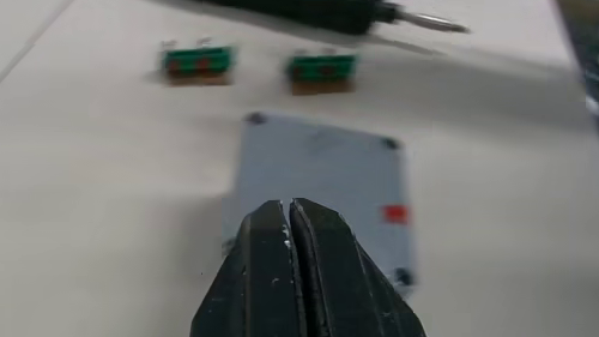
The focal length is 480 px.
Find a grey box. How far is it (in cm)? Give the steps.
Position in the image: (343, 169)
Edges: (237, 174), (407, 218)
Apparent size = √((407 - 237)² + (218 - 174)²) = 176 px
Physical size ≈ 6.9 cm
Distance = focal length · physical size / apparent size = 480 · 6.9 / 176 = 18.8 cm
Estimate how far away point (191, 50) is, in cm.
29.4
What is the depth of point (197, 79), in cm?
30.2
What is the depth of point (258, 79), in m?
0.309
